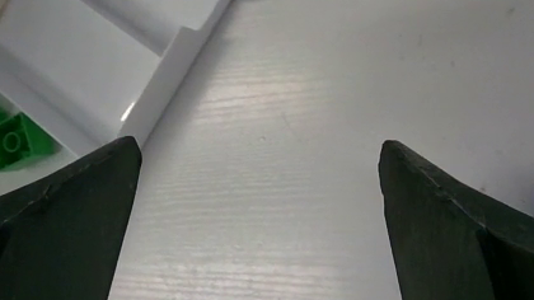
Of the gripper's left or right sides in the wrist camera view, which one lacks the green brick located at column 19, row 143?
Right
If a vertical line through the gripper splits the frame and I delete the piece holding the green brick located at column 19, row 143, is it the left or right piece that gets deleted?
Left
